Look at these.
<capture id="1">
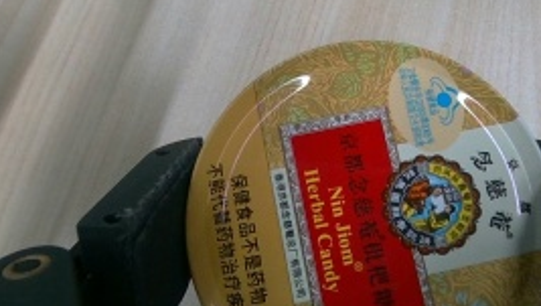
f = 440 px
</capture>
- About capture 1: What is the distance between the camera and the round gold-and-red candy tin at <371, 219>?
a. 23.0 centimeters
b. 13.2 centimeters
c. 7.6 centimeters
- c.
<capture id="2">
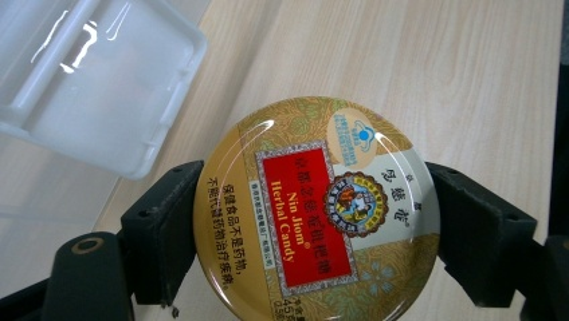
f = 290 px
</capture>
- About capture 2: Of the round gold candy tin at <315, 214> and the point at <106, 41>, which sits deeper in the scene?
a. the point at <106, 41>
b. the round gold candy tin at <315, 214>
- a.
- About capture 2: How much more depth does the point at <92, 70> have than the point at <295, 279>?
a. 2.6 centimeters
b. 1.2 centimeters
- a.
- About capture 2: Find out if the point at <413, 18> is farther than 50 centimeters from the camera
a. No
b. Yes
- a.
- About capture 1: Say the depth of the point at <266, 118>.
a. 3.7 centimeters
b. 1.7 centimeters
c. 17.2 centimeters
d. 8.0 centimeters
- d.
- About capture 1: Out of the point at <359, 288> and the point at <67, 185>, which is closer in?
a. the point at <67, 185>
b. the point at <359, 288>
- b.
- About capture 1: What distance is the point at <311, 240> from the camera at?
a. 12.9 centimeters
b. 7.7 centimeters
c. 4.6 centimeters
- b.
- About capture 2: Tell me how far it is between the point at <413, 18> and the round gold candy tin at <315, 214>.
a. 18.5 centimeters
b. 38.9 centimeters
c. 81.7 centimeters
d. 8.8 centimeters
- a.
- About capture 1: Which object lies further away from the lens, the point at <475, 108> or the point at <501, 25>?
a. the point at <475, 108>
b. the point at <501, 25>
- b.
